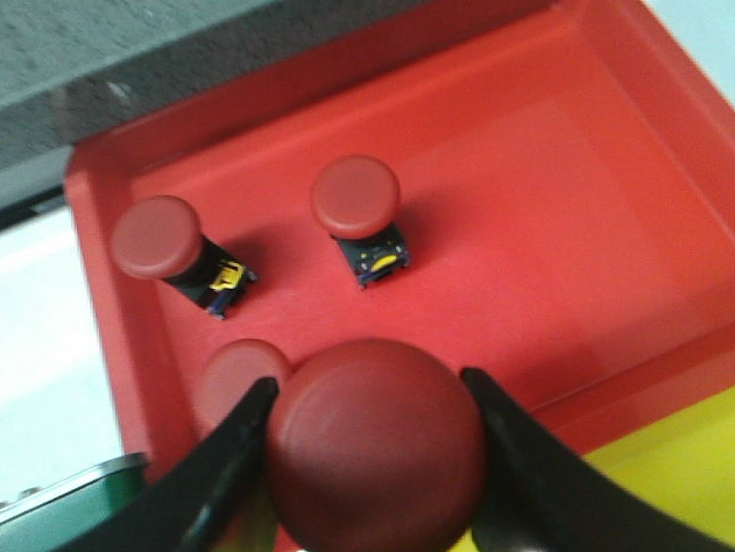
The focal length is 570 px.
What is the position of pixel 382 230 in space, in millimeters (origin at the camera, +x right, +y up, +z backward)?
(7, 21, -260)

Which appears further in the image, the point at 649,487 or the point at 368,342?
the point at 649,487

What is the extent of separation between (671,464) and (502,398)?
0.211m

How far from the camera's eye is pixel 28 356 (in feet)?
1.025

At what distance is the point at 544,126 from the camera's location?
1.053 feet

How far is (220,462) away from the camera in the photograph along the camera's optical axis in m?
0.078

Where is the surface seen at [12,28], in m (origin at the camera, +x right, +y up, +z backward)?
(-0.165, 0.115, -0.265)

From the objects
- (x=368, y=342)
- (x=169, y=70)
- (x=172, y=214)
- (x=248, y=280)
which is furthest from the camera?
(x=248, y=280)

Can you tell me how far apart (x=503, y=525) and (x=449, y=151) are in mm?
276

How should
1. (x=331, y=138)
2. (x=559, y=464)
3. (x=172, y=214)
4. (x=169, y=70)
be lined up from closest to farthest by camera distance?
(x=559, y=464), (x=172, y=214), (x=169, y=70), (x=331, y=138)

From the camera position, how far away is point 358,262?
10.53 inches

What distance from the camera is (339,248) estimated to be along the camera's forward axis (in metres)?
0.279

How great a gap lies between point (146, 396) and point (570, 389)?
197 millimetres

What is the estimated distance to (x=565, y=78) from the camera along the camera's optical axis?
0.330m

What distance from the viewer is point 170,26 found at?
10.09 inches

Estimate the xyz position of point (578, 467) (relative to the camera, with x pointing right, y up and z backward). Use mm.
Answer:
(27, -24, -74)

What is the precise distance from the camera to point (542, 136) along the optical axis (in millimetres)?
319

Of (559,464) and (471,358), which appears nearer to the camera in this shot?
(559,464)

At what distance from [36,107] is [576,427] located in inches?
10.83

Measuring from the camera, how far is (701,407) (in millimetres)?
263

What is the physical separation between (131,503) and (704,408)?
0.266 m

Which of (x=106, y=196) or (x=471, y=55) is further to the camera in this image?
(x=471, y=55)

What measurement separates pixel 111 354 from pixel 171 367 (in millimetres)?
31
